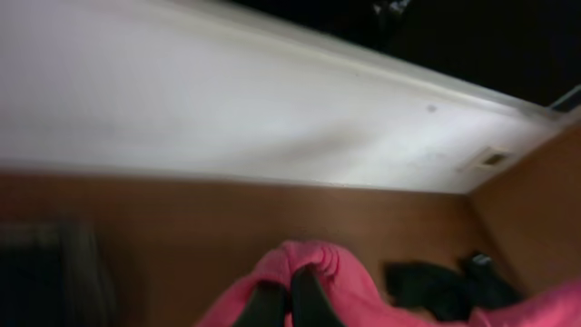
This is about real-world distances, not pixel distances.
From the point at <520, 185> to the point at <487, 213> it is 0.155 metres.
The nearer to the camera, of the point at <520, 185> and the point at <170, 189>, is the point at <170, 189>.
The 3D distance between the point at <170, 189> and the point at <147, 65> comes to 0.299 metres.
